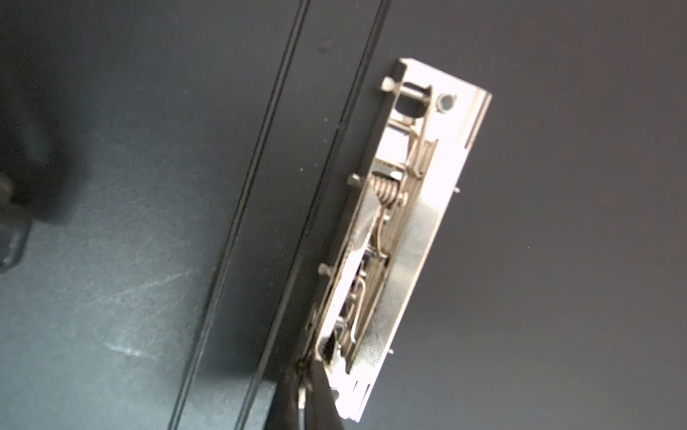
please estimate depth for the spot at pixel [680, 82]
Tell me briefly.
The camera sees the spot at pixel [680, 82] at a depth of 11.2 cm.

please estimate depth for the spot at pixel [3, 143]
Tell me briefly.
The camera sees the spot at pixel [3, 143] at a depth of 6.9 cm.

please estimate depth for the spot at pixel [438, 41]
Tell me briefly.
The camera sees the spot at pixel [438, 41] at a depth of 9.1 cm.

